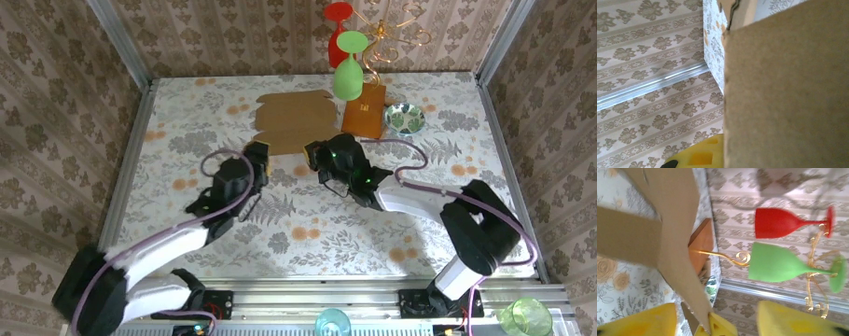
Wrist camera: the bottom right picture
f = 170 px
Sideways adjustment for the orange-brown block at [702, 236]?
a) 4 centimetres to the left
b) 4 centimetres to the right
a
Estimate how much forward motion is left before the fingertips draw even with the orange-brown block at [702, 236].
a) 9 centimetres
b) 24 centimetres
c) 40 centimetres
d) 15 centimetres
c
